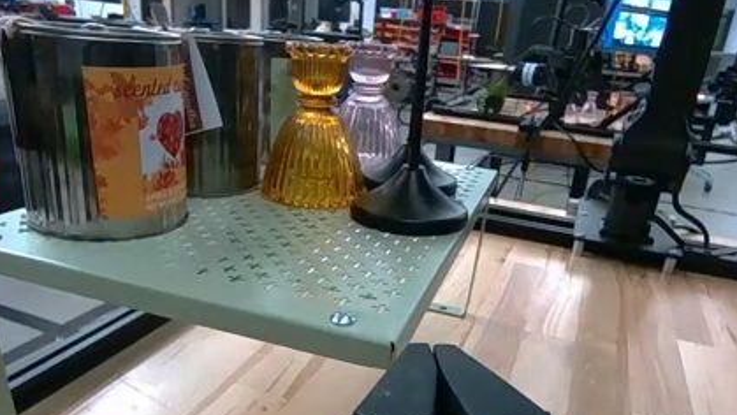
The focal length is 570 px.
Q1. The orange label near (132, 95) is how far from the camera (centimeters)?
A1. The orange label near (132, 95) is at a depth of 24.7 centimeters.

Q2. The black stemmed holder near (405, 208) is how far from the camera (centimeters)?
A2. The black stemmed holder near (405, 208) is at a depth of 30.8 centimeters.

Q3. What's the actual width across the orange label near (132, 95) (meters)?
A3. Measured across, the orange label near (132, 95) comes to 0.043 meters.

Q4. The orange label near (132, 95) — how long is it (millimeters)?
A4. A ruler laid along the orange label near (132, 95) would read about 65 millimeters.

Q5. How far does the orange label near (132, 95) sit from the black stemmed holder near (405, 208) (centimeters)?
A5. Straight-line distance, the black stemmed holder near (405, 208) to the orange label near (132, 95): 14.2 centimeters.

